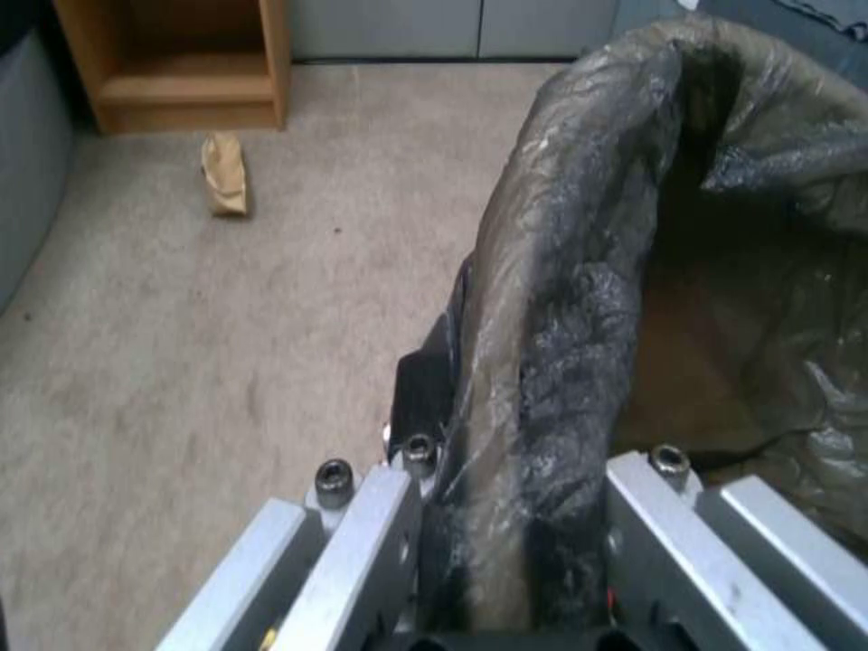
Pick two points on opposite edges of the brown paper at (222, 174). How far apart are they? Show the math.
Real size: about 7.9 cm
Edge pixels: (204, 177), (244, 171)
Size in pixels = sqrt((244 - 204)^2 + (177 - 171)^2) = 40 px
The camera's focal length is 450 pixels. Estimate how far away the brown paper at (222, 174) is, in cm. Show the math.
Depth = focal length * real size / size in pixels = 450 * 7.9 / 40 = 88.9 cm
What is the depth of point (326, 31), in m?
1.340
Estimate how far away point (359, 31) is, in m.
1.354
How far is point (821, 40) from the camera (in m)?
0.776
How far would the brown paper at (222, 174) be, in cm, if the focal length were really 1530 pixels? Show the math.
Depth = focal length * real size / size in pixels = 1530 * 7.9 / 40 = 302.2 cm
